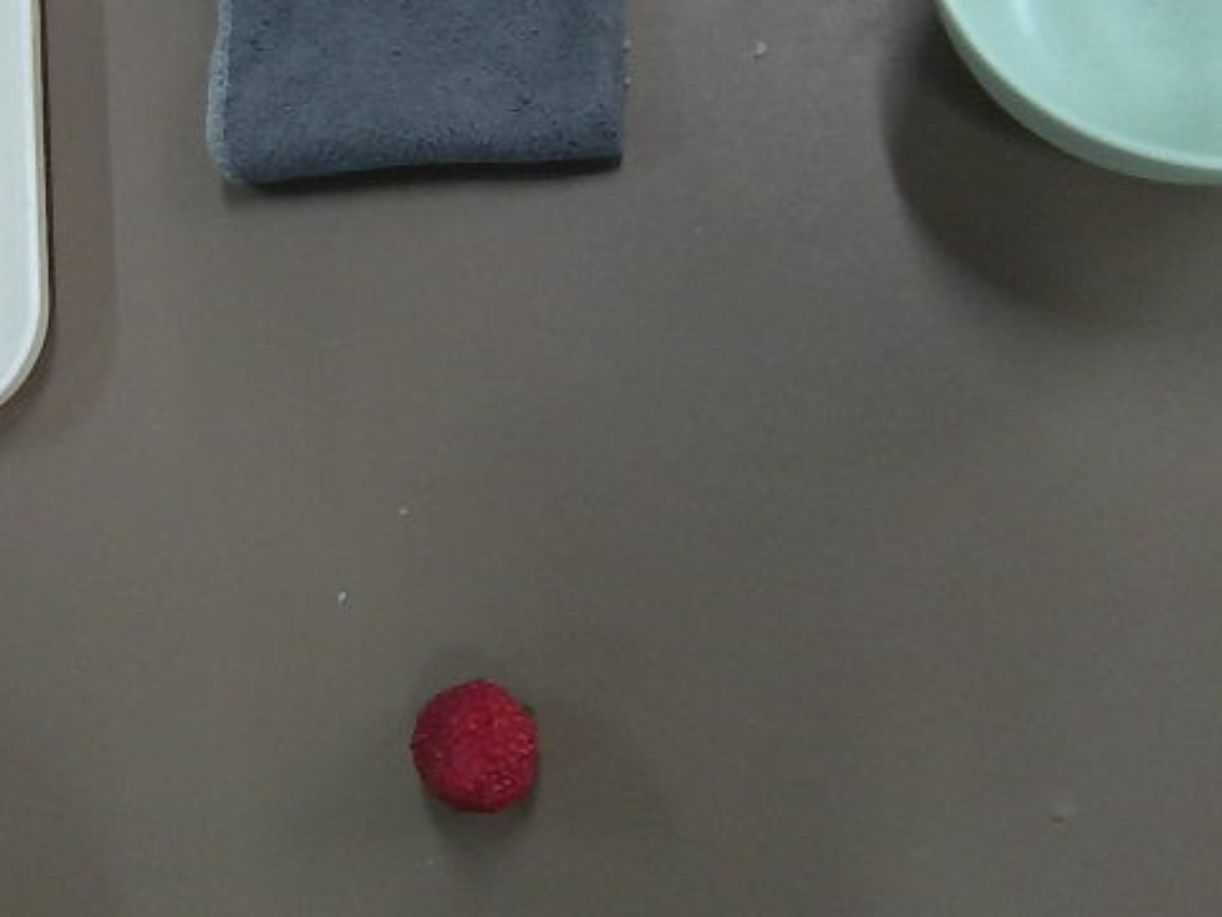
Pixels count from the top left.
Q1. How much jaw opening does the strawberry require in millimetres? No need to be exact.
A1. 31 millimetres

